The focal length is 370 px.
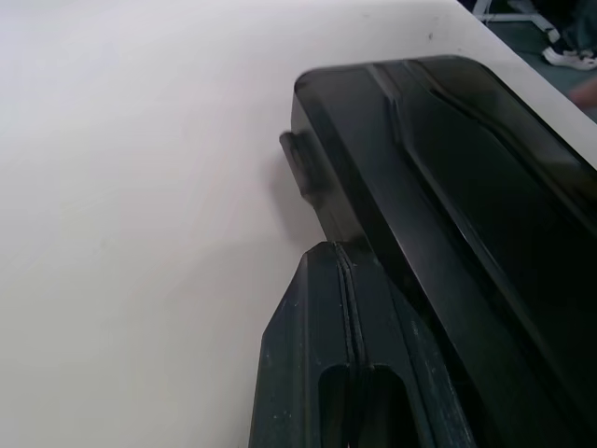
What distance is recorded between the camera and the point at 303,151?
11.7 centimetres

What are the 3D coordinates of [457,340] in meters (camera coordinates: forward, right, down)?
(0.073, 0.032, 0.023)

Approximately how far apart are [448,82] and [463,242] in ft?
0.227

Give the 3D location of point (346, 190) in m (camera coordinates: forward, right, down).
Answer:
(0.096, 0.012, -0.009)

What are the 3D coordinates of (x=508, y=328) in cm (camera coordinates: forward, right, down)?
(7.5, 4.3, 2.1)

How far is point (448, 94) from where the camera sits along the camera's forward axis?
0.123 metres

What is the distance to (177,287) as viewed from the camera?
0.351 ft

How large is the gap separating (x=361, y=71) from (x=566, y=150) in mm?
71

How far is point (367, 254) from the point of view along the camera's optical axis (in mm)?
82

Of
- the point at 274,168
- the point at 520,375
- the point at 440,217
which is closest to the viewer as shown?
the point at 520,375

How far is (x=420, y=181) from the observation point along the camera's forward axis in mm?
98

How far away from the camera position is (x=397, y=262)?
8.2 centimetres

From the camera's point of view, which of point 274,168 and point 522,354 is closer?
point 522,354

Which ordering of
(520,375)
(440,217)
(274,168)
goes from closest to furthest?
(520,375) < (440,217) < (274,168)

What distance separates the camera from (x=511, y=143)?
0.362 feet

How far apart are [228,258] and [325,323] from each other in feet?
0.193

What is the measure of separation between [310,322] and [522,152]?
88 mm

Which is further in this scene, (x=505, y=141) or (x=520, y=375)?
(x=505, y=141)

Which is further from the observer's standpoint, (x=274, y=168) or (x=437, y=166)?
(x=274, y=168)

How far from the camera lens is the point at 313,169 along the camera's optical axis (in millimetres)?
113

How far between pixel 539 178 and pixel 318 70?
0.257ft

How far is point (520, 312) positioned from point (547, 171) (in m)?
0.051

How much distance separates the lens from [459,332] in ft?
0.243
